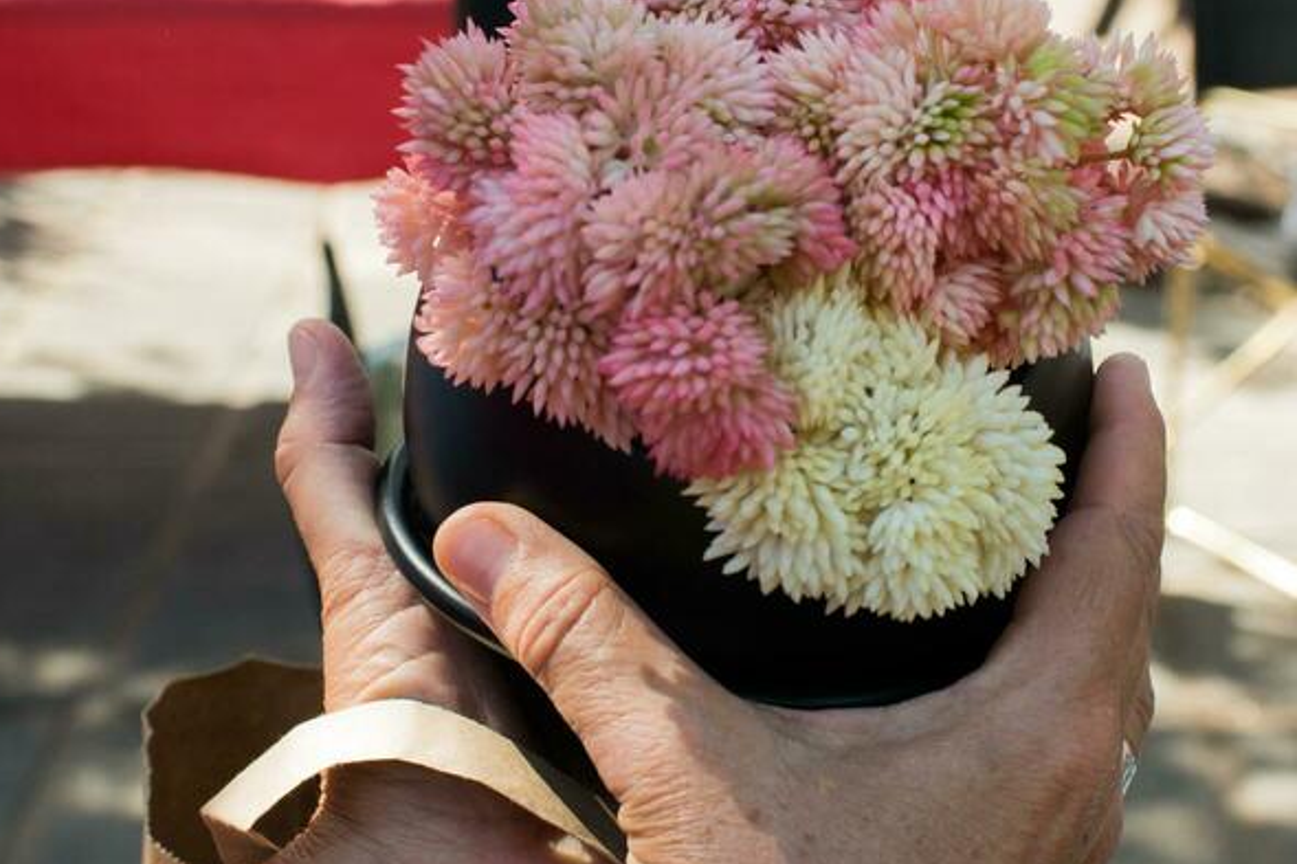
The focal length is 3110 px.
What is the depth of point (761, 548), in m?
0.698
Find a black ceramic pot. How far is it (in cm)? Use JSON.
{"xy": [669, 574], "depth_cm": 71.2}
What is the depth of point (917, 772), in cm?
69.4
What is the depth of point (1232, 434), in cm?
271.4
